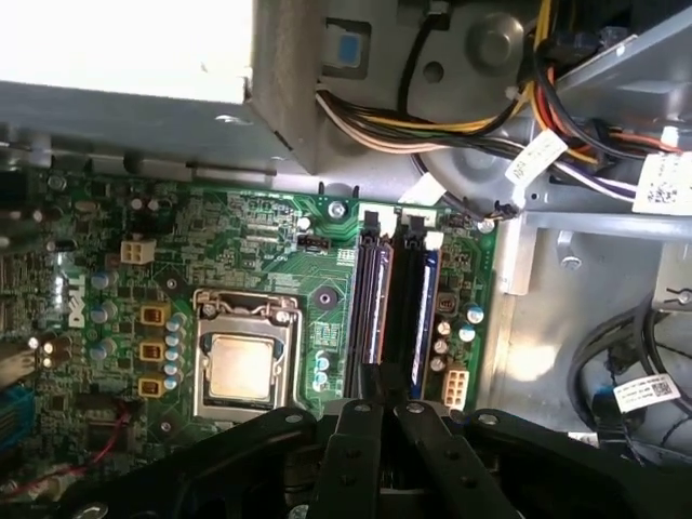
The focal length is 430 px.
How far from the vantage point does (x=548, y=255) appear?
0.740 ft

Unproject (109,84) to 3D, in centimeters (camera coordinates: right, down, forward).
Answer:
(-3.4, -2.6, 6.0)

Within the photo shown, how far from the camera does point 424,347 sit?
194 millimetres

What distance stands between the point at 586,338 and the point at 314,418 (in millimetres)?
181

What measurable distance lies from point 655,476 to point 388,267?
0.123 metres

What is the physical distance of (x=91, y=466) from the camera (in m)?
0.220

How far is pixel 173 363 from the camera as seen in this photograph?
0.208 meters

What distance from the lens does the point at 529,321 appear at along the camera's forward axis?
0.231 metres

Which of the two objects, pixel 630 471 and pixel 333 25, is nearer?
pixel 630 471

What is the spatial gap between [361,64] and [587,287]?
165 millimetres

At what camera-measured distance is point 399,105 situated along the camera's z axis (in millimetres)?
205

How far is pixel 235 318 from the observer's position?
0.676ft

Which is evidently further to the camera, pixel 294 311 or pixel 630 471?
pixel 294 311

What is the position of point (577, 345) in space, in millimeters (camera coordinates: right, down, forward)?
(127, 45, 233)

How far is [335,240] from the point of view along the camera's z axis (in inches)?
8.13

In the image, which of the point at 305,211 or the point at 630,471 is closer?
the point at 630,471
